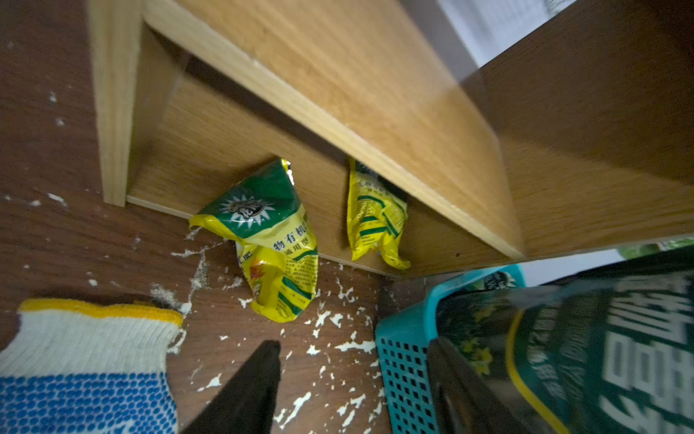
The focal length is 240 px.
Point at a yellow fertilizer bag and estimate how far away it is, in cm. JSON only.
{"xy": [258, 216], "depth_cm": 16.5}
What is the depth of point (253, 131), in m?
0.24
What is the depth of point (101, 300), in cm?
15.5
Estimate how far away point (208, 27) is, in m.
0.07
